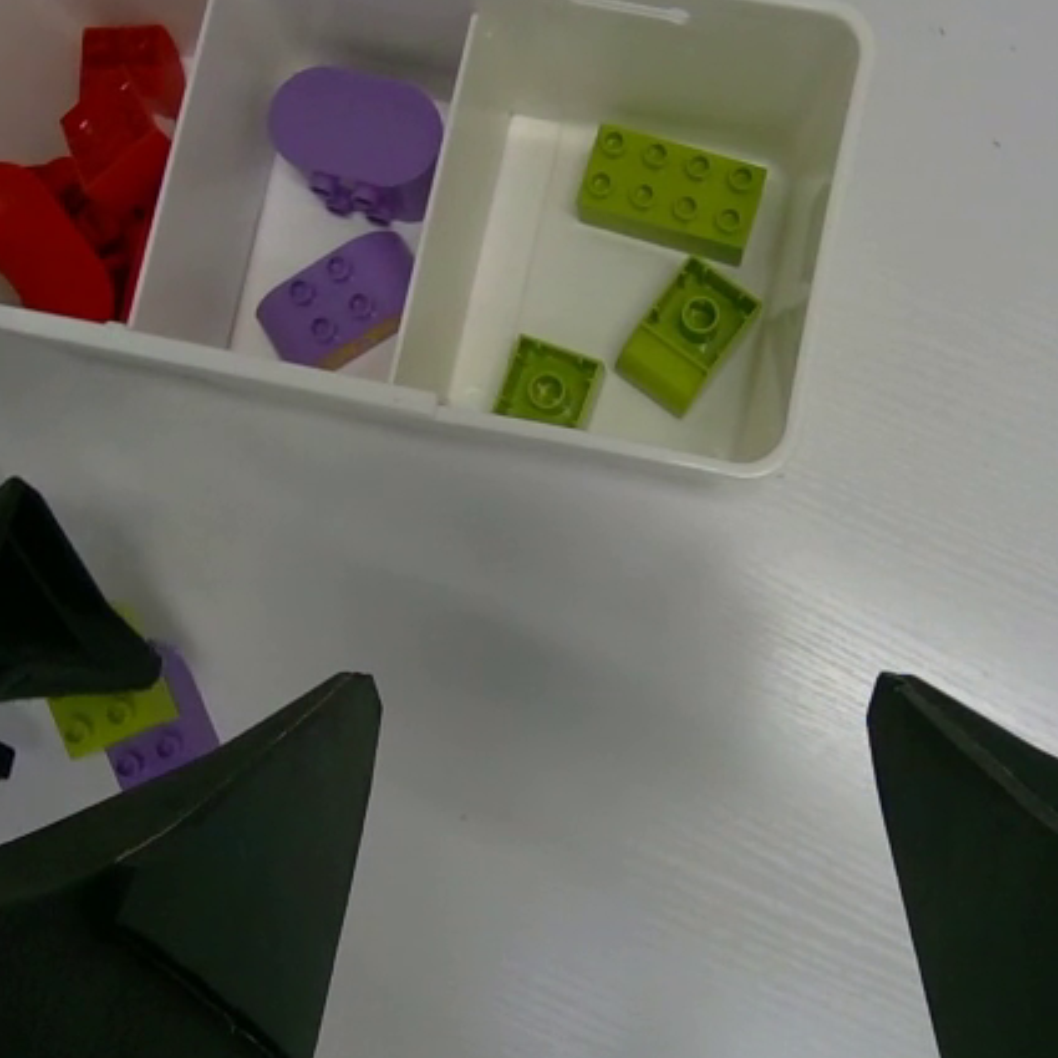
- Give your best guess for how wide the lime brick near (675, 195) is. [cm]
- 3.6 centimeters
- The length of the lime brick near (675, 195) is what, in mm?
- 64 millimeters
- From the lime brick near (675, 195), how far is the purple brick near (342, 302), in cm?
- 12.6 centimeters
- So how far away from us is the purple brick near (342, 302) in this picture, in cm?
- 35.0 centimeters
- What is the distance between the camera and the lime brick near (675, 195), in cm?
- 35.3 centimeters
